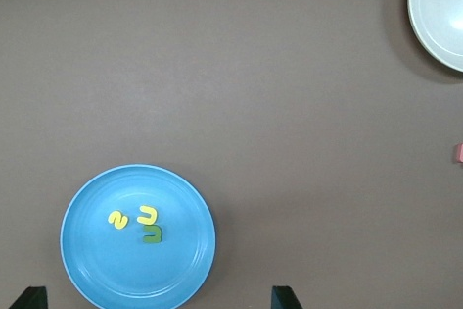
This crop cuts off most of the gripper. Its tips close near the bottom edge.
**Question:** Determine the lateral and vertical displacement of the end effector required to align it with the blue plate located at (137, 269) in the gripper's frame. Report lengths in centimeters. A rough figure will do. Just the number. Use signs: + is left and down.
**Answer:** 5, 12

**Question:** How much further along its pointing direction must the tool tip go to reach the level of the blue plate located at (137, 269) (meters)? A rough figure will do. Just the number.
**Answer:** 0.33

